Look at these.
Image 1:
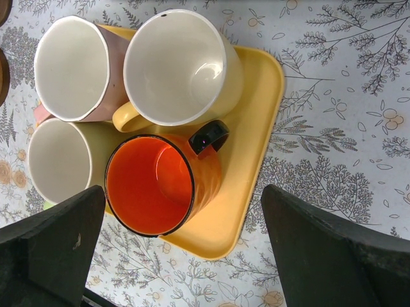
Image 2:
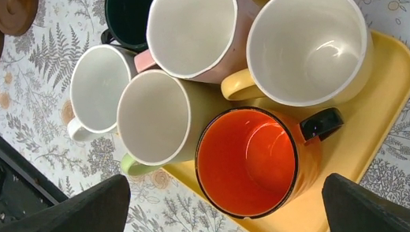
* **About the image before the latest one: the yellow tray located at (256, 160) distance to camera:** 282 millimetres.
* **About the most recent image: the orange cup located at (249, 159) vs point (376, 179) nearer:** Point (376, 179).
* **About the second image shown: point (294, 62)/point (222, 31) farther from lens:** Point (294, 62).
